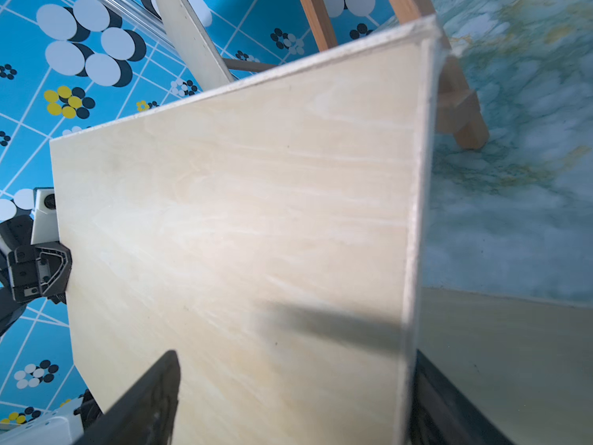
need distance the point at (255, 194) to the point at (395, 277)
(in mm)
56

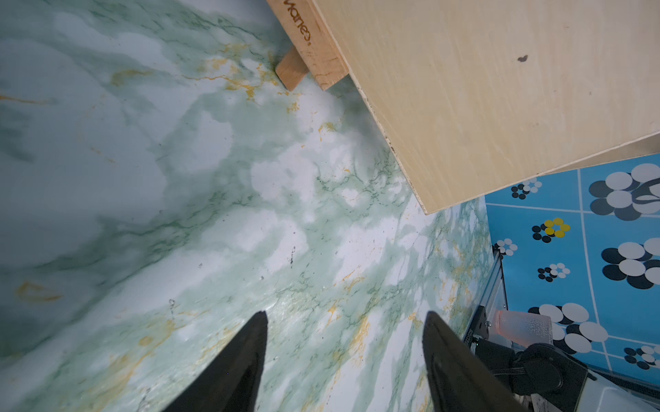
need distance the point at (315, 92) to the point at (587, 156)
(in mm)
217

